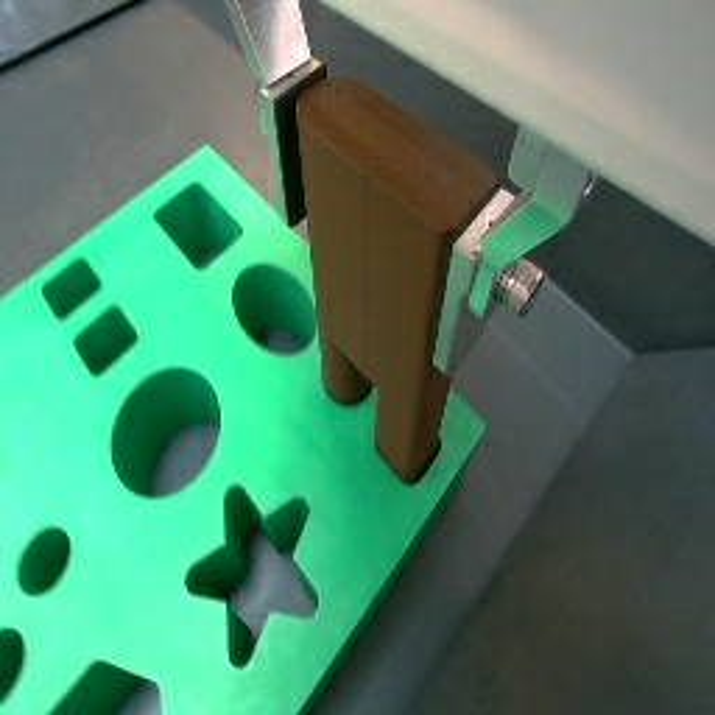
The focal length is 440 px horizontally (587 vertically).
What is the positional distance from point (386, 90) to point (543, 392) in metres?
0.21

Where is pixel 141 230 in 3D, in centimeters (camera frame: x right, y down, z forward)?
(-12.6, -5.8, 26.3)

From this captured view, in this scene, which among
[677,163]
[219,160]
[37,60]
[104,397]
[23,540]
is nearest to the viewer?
[677,163]

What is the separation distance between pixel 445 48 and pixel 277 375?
16.2 cm

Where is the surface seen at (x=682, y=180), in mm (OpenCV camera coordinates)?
(47, -19, 61)

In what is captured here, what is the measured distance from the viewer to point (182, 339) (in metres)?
0.23

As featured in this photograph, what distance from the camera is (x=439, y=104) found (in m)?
0.32

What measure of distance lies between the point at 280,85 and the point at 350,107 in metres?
0.02

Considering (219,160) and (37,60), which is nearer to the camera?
(219,160)

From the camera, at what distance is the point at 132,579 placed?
181mm

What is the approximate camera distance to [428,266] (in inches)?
4.41

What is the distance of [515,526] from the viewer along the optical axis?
244mm

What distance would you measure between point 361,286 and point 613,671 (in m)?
0.14

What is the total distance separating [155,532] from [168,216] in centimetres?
15.6

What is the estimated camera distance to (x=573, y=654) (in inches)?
6.74

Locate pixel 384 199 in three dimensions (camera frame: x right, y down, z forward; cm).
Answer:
(0.9, -3.1, 11.3)

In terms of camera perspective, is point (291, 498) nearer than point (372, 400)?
Yes

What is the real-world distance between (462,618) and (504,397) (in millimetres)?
105

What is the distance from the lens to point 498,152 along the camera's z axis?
0.30 metres

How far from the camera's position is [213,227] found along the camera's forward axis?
0.992 feet

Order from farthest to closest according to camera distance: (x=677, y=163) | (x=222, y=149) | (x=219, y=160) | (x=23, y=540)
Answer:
(x=222, y=149) → (x=219, y=160) → (x=23, y=540) → (x=677, y=163)

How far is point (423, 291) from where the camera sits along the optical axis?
11.9cm

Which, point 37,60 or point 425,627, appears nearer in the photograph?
point 425,627
